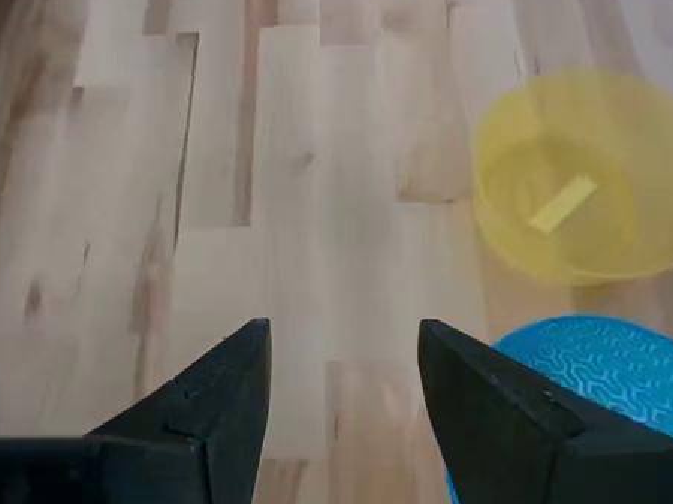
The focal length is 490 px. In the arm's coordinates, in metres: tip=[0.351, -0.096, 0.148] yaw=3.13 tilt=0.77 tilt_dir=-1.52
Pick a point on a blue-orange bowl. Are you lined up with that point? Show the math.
Blue-orange bowl: at (610, 385)
Spot straight below the gripper: (340, 413)
Gap right in the picture ~ 0.108 m
Gap up in the picture ~ 0.003 m
Picture right, in the arm's axes = (cos(yaw), sin(yaw)) = (cos(3.13), sin(3.13)) = (-1.000, 0.012)
Picture up, in the arm's axes = (-sin(yaw), cos(yaw)) = (-0.012, -1.000)
Move = gap right * picture right + gap up * picture up = 0.108 * (-1.000, 0.012) + 0.003 * (-0.012, -1.000) = (-0.108, -0.002) m
New position = tip + move = (0.351, -0.096) + (-0.108, -0.002) = (0.243, -0.098) m
Length of the move = sqrt((-0.108)**2 + (-0.002)**2) = 0.108 m
Lined up (within 0.02 m)? 0.108 >= 0.02, so no
